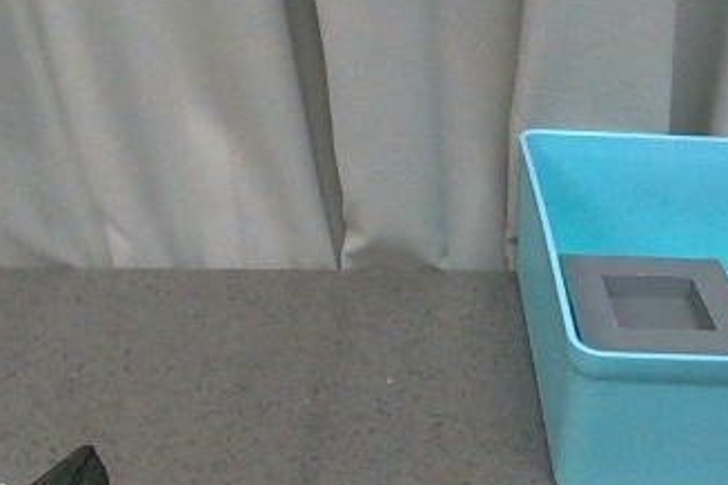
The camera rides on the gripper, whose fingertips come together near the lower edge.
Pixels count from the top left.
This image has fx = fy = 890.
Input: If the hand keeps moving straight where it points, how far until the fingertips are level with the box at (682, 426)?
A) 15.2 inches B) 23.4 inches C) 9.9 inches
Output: C
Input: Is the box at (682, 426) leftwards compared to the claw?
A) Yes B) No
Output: B
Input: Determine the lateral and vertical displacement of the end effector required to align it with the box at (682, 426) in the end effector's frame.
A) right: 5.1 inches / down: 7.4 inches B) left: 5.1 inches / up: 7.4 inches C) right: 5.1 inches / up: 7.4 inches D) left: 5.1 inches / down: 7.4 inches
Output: A
